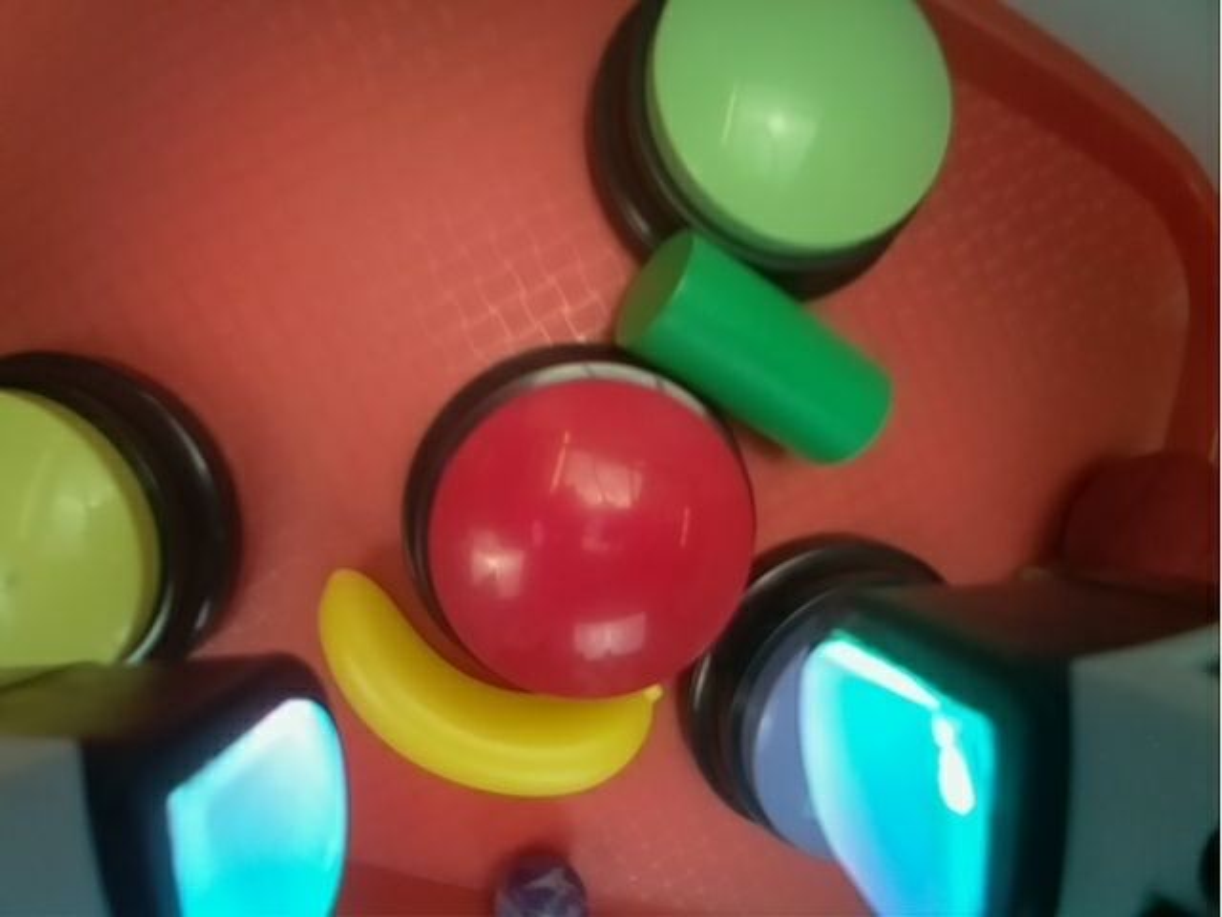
[request] What depth does the camera see the green cylinder at?
[reply] Roughly 12.9 cm.
[request] how long is the green cylinder
[reply] I'd put the green cylinder at 6.5 cm.
[request] Determine the physical width of the green cylinder.
[reply] About 2.7 cm, judging by the image.
[request] What's the 3D distance the yellow banana at pixel (485, 736) to the red tray at pixel (298, 209)?
[reply] Around 13.0 cm.
